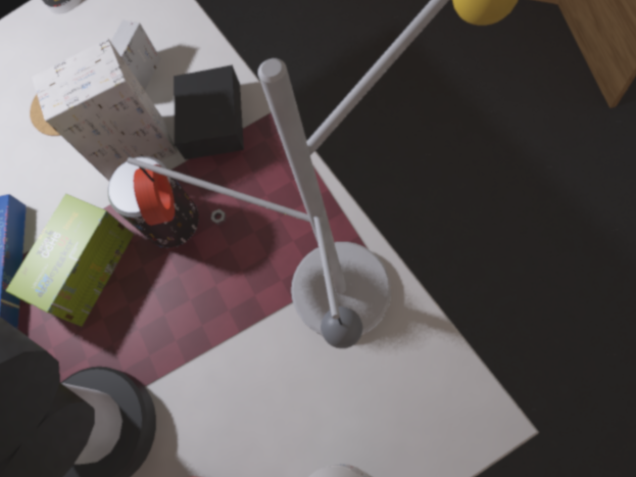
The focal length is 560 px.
> What's the 3D distance the ball at column 342, row 331 to the box at column 71, row 259? Reply in plain English.
Straight-line distance, the ball at column 342, row 331 to the box at column 71, row 259: 14.2 inches.
> What's the 3D distance point column 360, row 302 to point column 68, row 259? Reply in plain English.
Straight-line distance, point column 360, row 302 to point column 68, row 259: 13.2 inches.
> What's the 3D distance point column 262, row 15 to point column 177, row 264? Reply in plain English.
Straight-line distance, point column 262, row 15 to point column 177, row 264: 52.8 inches.
> What's the 3D distance point column 416, row 393 to point column 532, row 247? Reply in plain English.
Straight-line distance, point column 416, row 393 to point column 532, row 247: 36.9 inches.
> Hey, which is nearer the camera, the ball at column 342, row 331 or the box at column 71, row 259? Use a full sentence.
Weighing the ball at column 342, row 331 against the box at column 71, row 259 for camera distance, the nearer is the ball.
> Verify: point column 262, row 15 has smaller depth from the camera than point column 68, row 259. True or false?
false
